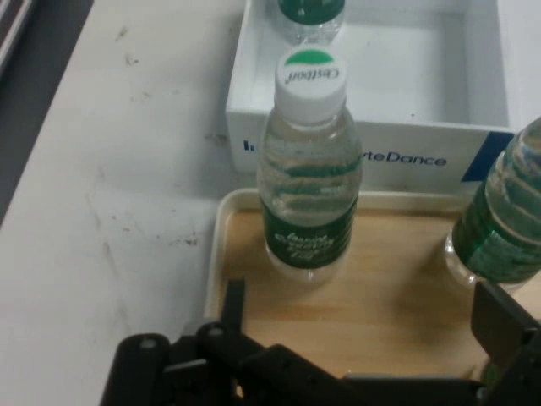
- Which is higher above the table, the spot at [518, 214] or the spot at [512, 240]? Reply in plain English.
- The spot at [518, 214] is higher.
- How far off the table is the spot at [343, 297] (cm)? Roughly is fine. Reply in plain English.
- Its height is 0cm.
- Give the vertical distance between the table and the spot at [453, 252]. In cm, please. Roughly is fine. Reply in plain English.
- It's 3cm up.
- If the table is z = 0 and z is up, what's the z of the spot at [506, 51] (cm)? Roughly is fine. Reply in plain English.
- It's 6cm up.
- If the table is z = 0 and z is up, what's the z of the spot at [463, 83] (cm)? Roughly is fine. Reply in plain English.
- Its height is 0cm.
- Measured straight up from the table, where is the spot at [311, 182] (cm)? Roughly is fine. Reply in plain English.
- It's 13cm up.
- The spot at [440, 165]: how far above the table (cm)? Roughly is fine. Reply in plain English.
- It's 3cm up.
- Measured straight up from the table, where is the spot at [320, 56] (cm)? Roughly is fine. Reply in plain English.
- Its height is 19cm.
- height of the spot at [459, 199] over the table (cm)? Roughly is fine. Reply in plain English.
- Its height is 2cm.
